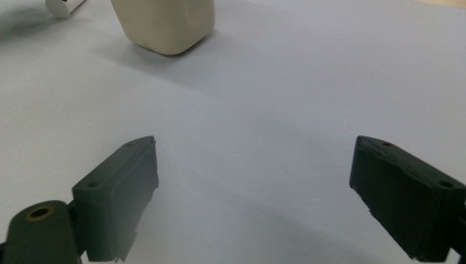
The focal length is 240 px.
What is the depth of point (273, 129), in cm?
18.0
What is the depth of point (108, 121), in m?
0.19
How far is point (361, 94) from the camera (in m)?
0.20
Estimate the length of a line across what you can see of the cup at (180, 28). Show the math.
Physical size ≈ 9.3 cm
Edges: (122, 28), (213, 28)
Size in pixels = 213 − 122 = 91 px
